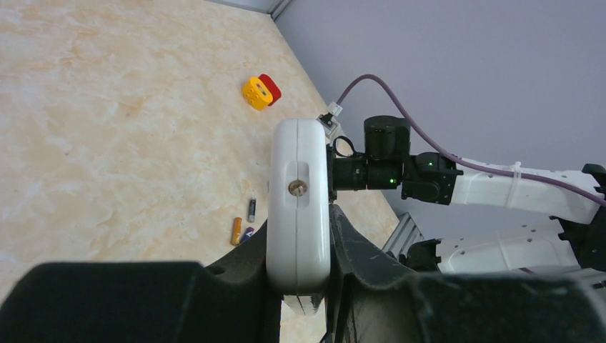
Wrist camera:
The spot at pixel (242, 184) lies at roughly 52 cm from the camera.
The distance between the camera and the spot at pixel (570, 190) comes out to 41 cm.
In the depth comparison of the spot at pixel (547, 202) and the spot at pixel (286, 94), the closer one is the spot at pixel (547, 202).
The camera sees the spot at pixel (547, 24) at a depth of 64 cm.
The estimated distance from the spot at pixel (159, 17) to the spot at pixel (286, 94) is 31 cm.
The distance between the lens and the spot at pixel (159, 17) is 57 cm.
Seen from the camera, the spot at pixel (527, 143) lies at a depth of 71 cm.
